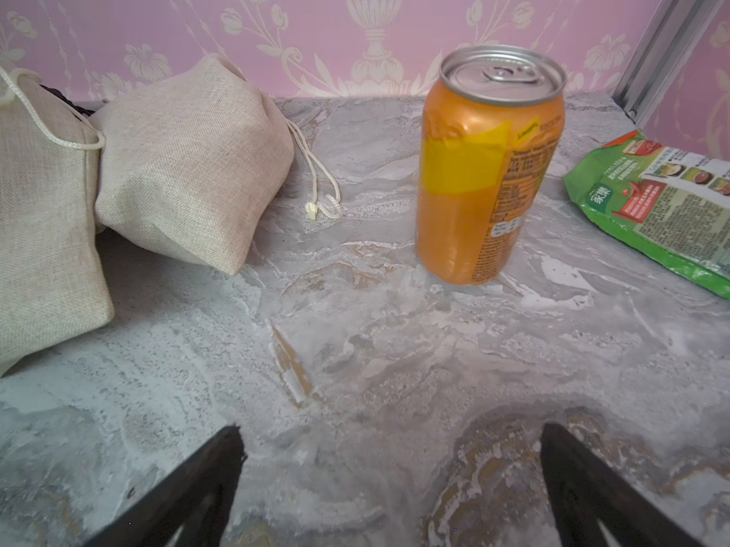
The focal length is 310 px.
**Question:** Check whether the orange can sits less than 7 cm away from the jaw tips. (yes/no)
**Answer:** No.

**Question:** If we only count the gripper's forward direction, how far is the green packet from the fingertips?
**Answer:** About 14.9 cm.

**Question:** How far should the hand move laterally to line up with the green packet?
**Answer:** 21.8 cm right.

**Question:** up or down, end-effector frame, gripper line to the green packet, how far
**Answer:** 2.4 cm up.

